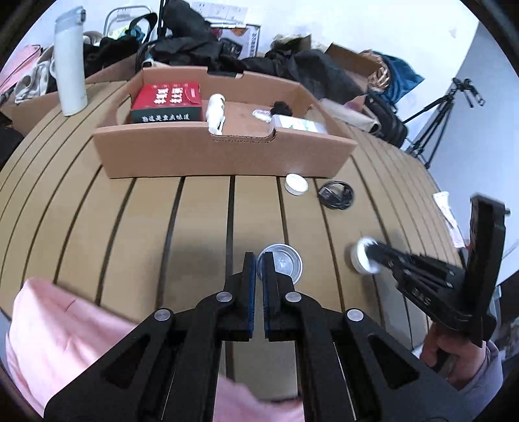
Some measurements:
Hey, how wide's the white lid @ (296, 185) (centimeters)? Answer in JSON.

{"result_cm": 3.2}

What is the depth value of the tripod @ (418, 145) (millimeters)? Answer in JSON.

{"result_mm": 864}

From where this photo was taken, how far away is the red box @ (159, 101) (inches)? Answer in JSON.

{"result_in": 9.4}

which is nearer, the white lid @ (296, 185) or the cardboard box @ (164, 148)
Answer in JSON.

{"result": "cardboard box"}

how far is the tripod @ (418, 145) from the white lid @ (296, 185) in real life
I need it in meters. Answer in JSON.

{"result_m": 1.156}

